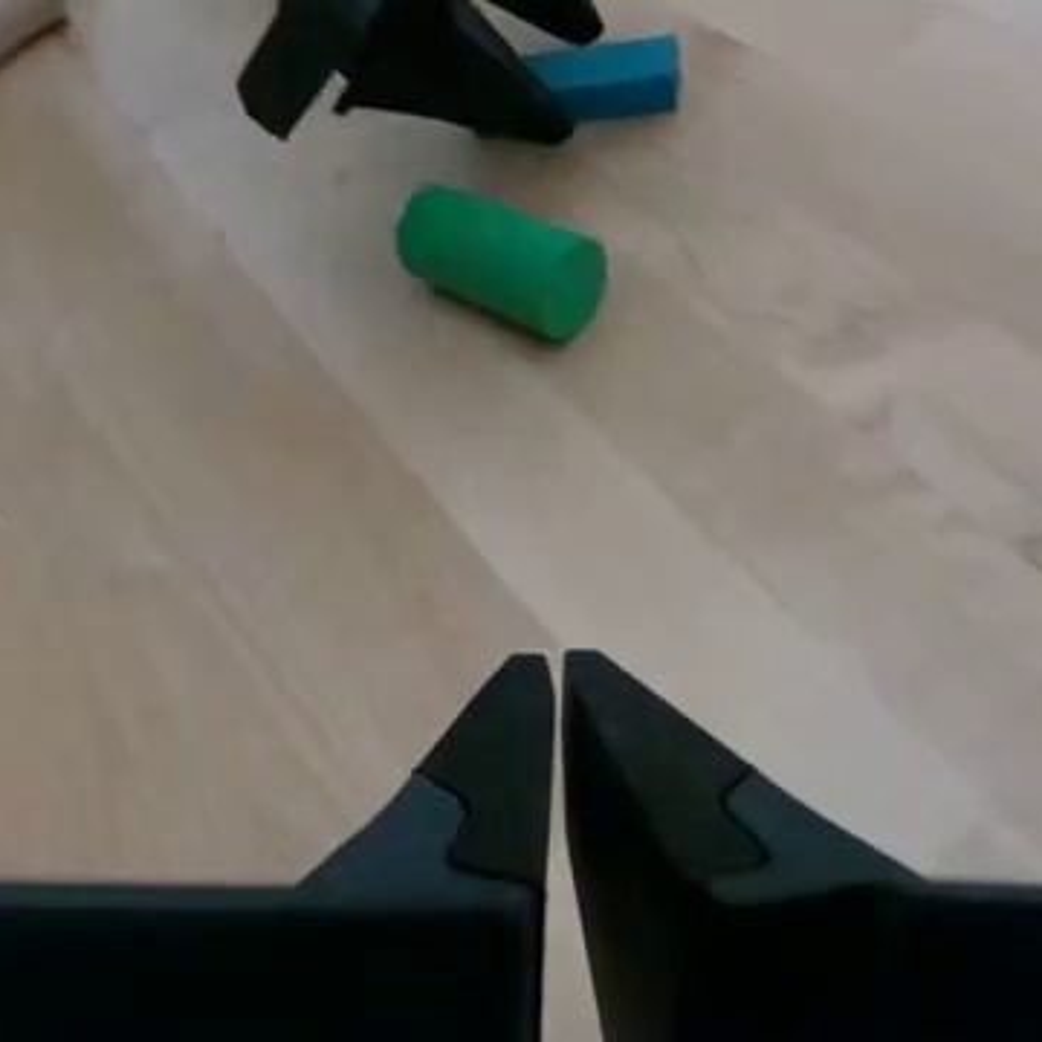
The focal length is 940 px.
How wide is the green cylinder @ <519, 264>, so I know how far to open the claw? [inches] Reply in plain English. The span of the green cylinder @ <519, 264> from edge to edge is 1.1 inches.
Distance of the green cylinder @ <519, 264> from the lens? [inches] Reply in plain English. The picture puts the green cylinder @ <519, 264> at a depth of 10.5 inches.
